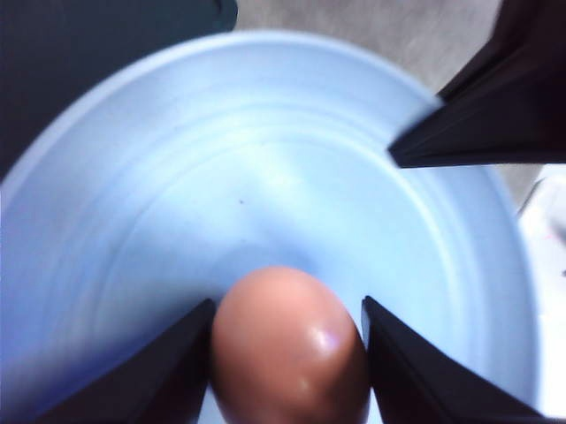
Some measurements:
Between the spot at pixel (271, 273) and the spot at pixel (124, 408), which is further from where the shot was taken? Reply in plain English.
The spot at pixel (271, 273) is the farther one.
Depth ordering question: the spot at pixel (285, 405) in front of the spot at pixel (399, 208) relative to the camera?
yes
Is the spot at pixel (57, 271) out past 9 centimetres from the camera?
yes
